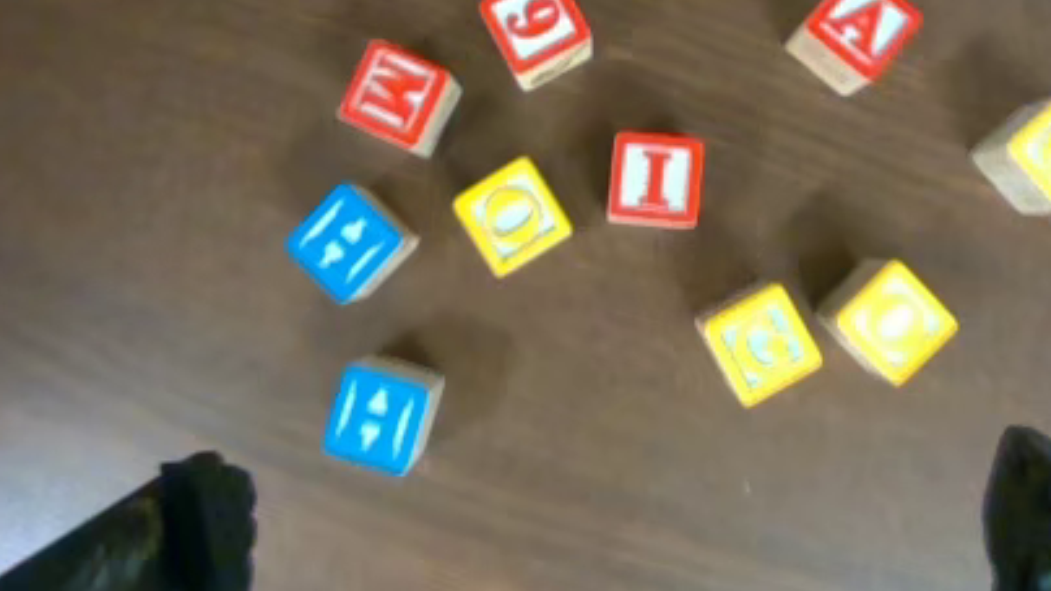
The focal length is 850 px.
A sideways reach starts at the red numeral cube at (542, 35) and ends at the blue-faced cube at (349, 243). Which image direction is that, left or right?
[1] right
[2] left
2
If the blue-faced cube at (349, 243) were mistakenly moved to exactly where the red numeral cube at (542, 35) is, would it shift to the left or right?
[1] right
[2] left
1
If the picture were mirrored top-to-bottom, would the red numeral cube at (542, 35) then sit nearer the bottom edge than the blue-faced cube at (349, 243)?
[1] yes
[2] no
1
